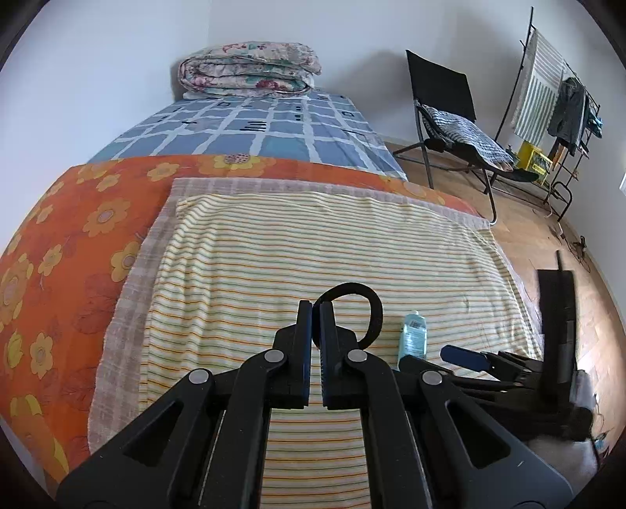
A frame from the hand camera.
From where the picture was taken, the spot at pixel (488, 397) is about 9.6 cm away.
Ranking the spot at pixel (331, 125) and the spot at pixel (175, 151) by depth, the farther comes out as the spot at pixel (331, 125).
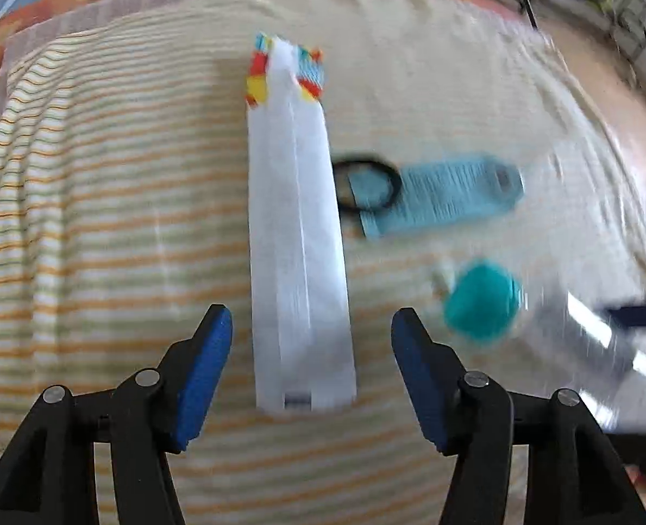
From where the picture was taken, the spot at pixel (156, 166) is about 14.3 cm away.
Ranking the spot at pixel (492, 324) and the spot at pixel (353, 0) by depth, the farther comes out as the spot at pixel (353, 0).
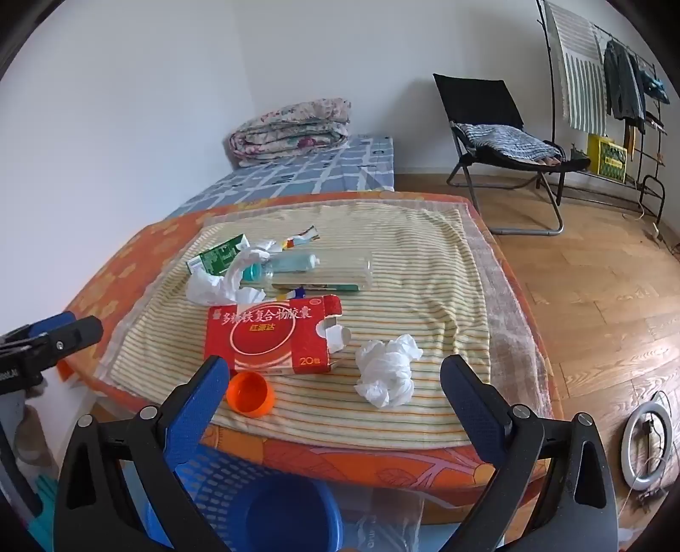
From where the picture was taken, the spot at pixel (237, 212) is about 62.7 cm away.
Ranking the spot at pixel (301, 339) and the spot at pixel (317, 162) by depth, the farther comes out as the spot at pixel (317, 162).
